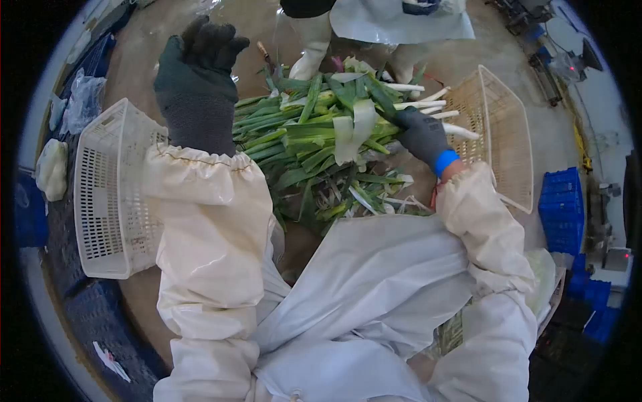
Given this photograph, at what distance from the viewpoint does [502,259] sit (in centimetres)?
20.3

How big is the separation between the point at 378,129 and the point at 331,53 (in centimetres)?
68.9

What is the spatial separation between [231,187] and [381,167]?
0.691 metres

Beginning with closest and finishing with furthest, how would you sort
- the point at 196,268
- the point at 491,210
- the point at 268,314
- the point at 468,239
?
the point at 196,268 < the point at 491,210 < the point at 468,239 < the point at 268,314

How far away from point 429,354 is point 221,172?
0.880m

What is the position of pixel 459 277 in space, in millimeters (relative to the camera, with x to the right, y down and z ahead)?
(253, 141, 313)

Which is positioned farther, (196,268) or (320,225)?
(320,225)

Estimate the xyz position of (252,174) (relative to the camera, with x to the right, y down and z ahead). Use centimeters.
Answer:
(-6.8, -2.6, 17.7)

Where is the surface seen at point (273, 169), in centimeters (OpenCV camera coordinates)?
(-14.4, -9.0, 53.9)

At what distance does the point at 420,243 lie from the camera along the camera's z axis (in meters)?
0.373

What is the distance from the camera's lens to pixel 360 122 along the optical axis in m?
0.352

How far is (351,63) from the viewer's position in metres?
0.525

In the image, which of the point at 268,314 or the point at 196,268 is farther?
the point at 268,314

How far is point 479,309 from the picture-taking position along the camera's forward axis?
0.644 feet

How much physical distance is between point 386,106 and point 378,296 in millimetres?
474

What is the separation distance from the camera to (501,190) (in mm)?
780

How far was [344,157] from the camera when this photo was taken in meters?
0.468

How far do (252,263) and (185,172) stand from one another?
129 millimetres

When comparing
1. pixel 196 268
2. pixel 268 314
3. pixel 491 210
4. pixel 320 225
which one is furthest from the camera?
pixel 320 225

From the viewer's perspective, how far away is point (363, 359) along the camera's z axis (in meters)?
0.205

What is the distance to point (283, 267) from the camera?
27.65 inches

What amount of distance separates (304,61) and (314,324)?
88.3 centimetres

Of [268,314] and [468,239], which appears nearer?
[468,239]
